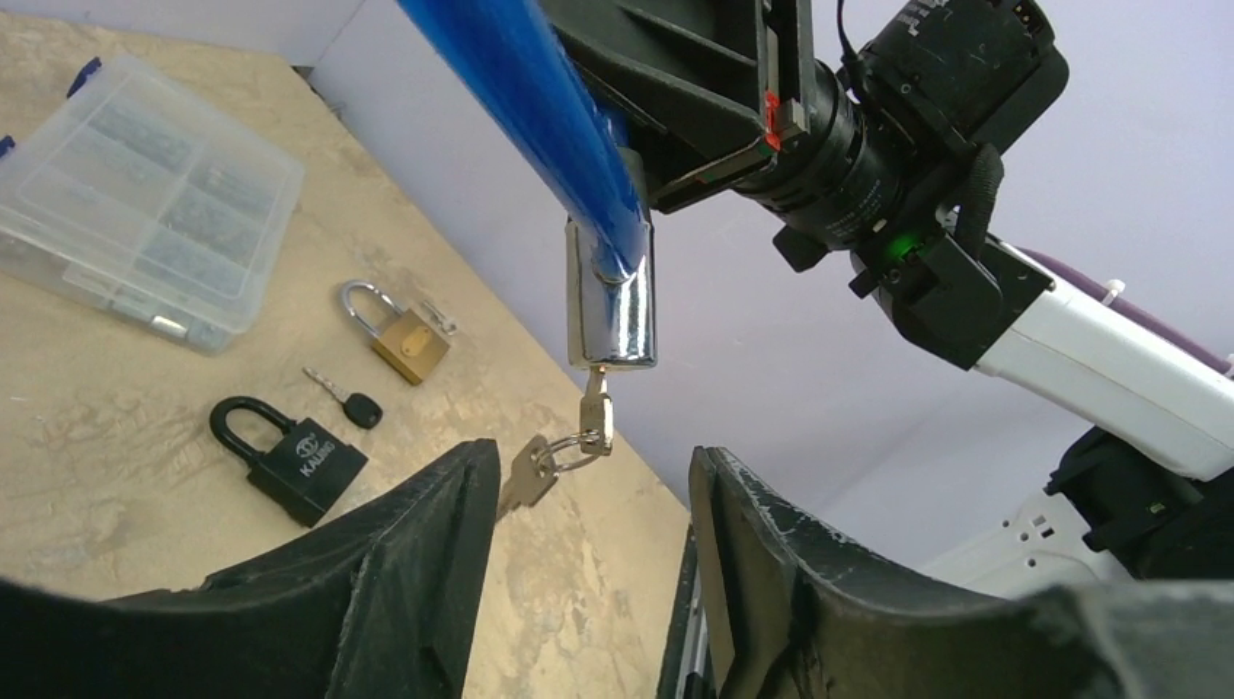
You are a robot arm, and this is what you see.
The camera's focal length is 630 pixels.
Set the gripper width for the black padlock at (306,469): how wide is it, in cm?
4.5 centimetres
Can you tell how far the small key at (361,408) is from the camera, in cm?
45.6 centimetres
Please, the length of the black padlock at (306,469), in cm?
8.9 centimetres
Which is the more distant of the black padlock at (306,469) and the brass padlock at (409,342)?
The brass padlock
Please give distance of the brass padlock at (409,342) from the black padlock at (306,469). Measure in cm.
18.1 centimetres
